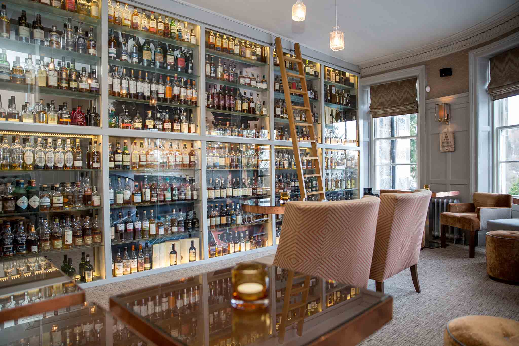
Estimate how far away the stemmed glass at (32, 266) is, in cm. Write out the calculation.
Edge pixels: (31, 257), (31, 273)
Physical size: about 9.0 cm
Size in the image = 273 - 257 = 16 px
Focal length: about 330 px
Depth = focal length * physical size / size in the image = 330 * 9.0 / 16 = 185.6 cm
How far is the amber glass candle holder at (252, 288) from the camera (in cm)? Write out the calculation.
Edge pixels: (249, 261), (249, 310)
Physical size: about 16.3 cm
Size in the image = 310 - 261 = 49 px
Depth = focal length * physical size / size in the image = 330 * 16.3 / 49 = 109.8 cm
